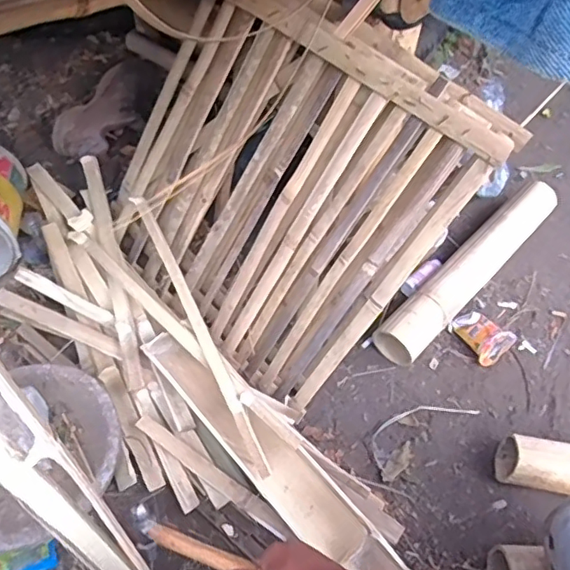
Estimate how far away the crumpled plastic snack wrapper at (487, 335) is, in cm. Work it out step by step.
Edges: (456, 317), (499, 359)
Physical span ≈ 10.3 cm
Span in pixels = √((499 - 456)² + (359 - 317)²) = 60 px
Focal length ≈ 560 px
Distance from the camera = focal length × physical span / span in pixels = 560 × 10.3 / 60 = 96.1 cm
